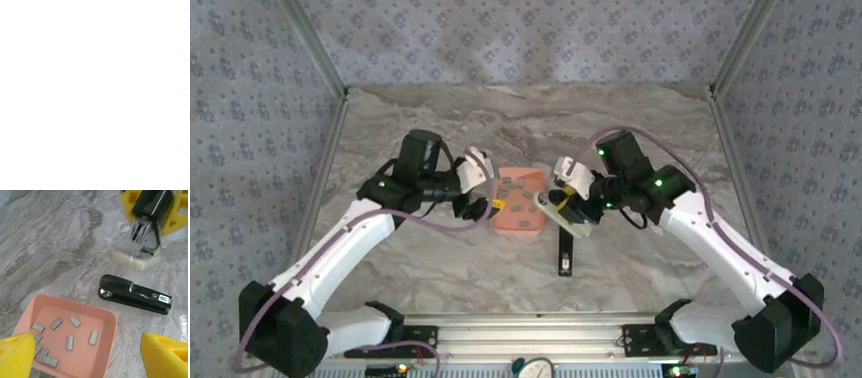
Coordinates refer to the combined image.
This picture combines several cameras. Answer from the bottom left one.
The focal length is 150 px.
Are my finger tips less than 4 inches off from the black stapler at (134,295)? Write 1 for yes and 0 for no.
0

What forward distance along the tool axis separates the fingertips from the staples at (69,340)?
roughly 6.2 inches

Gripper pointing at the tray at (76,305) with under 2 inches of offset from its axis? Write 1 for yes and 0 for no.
0

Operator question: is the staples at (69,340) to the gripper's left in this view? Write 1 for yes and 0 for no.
1

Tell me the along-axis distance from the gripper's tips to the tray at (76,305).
roughly 7.7 inches

